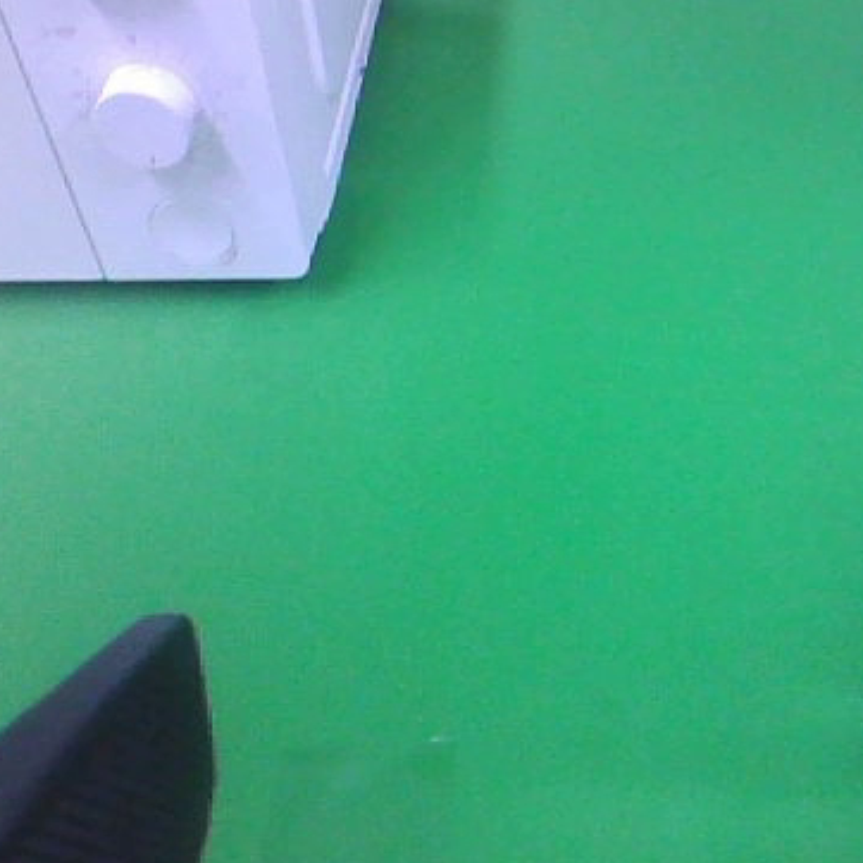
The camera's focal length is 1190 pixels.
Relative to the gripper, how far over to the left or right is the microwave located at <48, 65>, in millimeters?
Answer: left: 169 millimeters
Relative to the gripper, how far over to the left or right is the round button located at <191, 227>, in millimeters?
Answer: left: 131 millimeters
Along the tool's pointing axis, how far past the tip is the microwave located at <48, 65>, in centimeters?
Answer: 36.5 centimeters
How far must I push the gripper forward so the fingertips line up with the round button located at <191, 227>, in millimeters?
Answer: 397 millimeters
